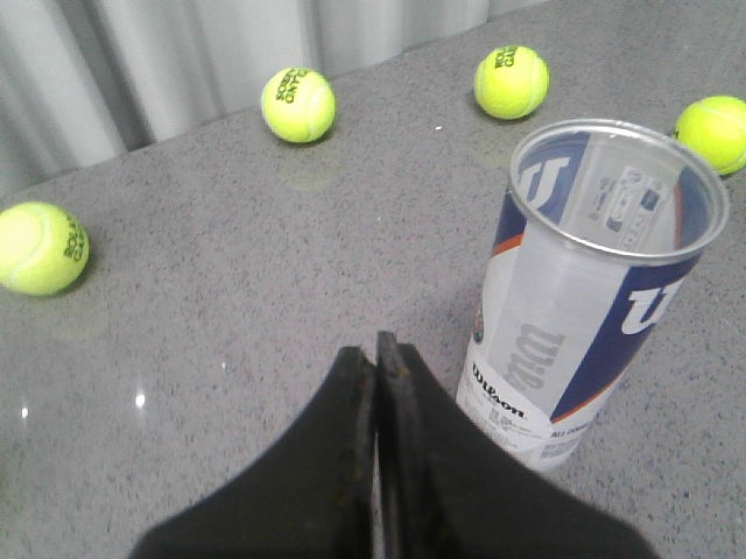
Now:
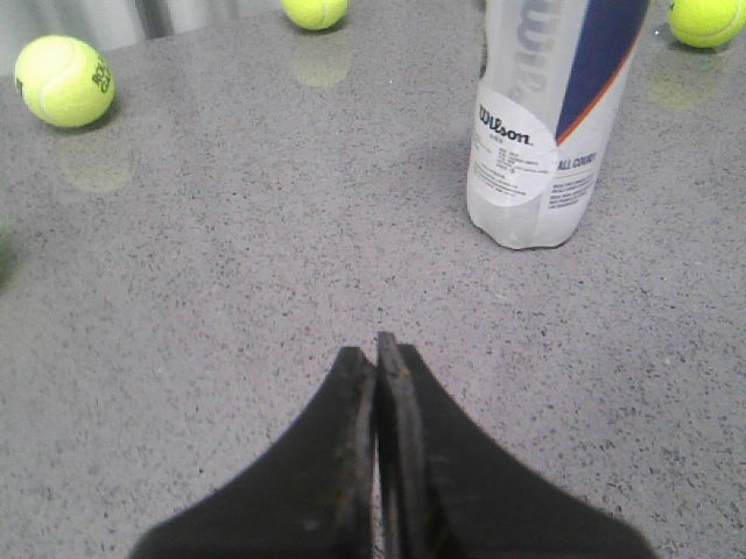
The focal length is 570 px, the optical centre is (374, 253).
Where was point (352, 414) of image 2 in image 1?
on the gripper
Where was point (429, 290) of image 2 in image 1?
hidden
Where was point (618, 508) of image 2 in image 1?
out of view
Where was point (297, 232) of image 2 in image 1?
hidden
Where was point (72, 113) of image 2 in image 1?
[46, 286]
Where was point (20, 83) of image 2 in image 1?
out of view
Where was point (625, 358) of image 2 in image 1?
out of view
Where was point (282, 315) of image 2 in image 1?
out of view
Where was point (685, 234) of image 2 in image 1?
[681, 454]
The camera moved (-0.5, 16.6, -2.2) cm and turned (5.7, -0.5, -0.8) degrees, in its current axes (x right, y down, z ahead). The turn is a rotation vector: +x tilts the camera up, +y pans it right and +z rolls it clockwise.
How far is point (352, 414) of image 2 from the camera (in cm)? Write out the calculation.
Match in image 1: it moves with the camera, so can't triangulate
Depth by eye ≈ 8.8 cm
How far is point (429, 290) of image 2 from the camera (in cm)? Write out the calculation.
Match in image 1: hidden, so can't triangulate
Depth by eye ≈ 32.4 cm
